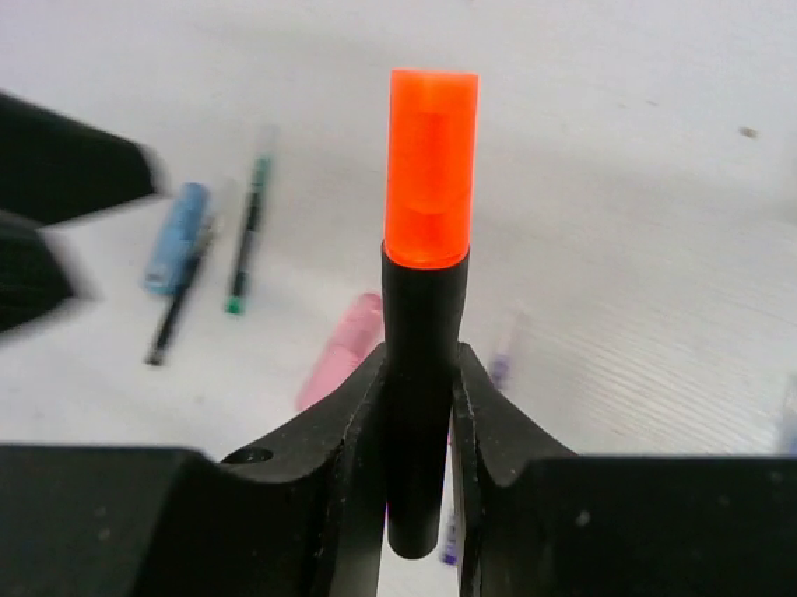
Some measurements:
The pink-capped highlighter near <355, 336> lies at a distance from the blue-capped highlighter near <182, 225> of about 163 millimetres.
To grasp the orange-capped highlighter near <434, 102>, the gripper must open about 14 millimetres.
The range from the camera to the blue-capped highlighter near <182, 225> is 389 millimetres.
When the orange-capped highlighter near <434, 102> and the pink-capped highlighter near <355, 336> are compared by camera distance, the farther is the pink-capped highlighter.
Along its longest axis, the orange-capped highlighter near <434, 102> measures 32 millimetres.
